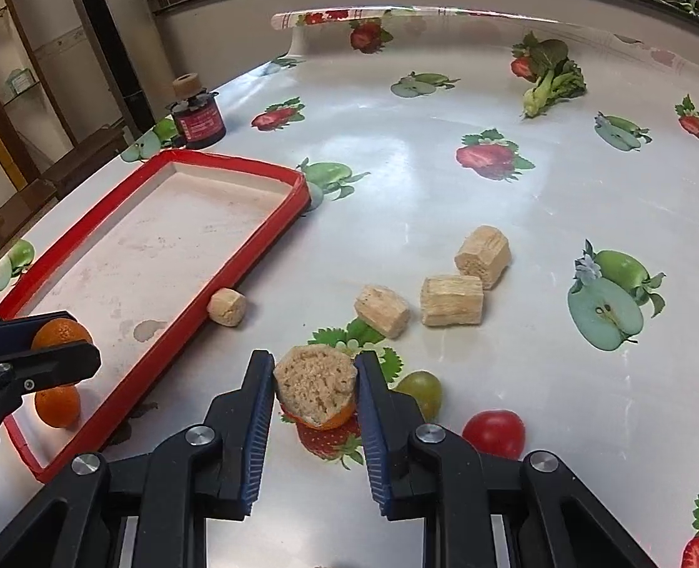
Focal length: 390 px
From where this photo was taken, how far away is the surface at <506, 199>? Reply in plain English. Roughly 29.2 centimeters.
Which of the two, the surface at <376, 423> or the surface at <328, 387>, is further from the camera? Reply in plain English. It would be the surface at <328, 387>.
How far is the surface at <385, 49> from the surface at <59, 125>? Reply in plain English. I'd say 189.4 centimeters.
